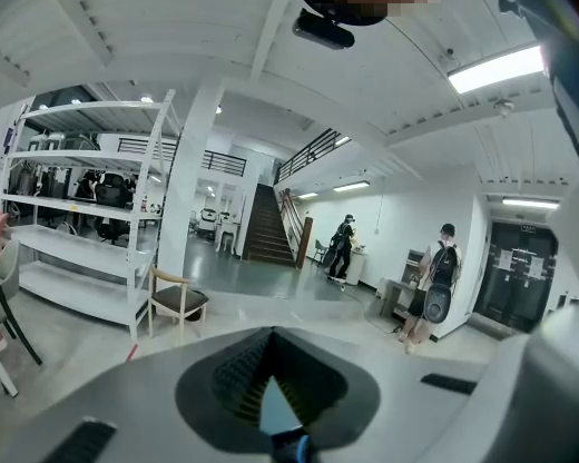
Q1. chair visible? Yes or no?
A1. yes

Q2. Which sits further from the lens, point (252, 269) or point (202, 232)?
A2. Ranking point (202, 232) and point (252, 269) by depth, the farther comes out as point (202, 232).

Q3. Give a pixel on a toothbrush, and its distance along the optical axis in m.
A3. There isn't a toothbrush in this view.

